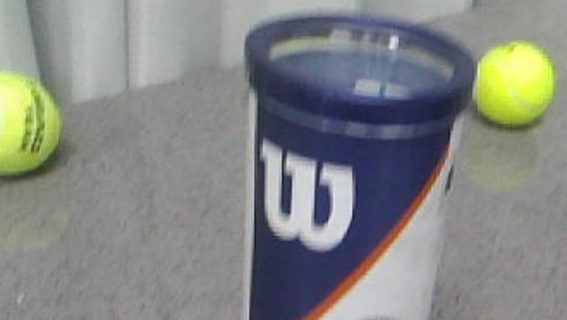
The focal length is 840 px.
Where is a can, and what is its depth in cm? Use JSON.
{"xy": [359, 97], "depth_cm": 23.6}
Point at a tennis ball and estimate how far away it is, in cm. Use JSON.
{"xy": [4, 117], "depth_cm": 51.6}
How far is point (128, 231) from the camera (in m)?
0.526
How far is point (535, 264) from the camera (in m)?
0.544
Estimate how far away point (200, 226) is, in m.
0.537
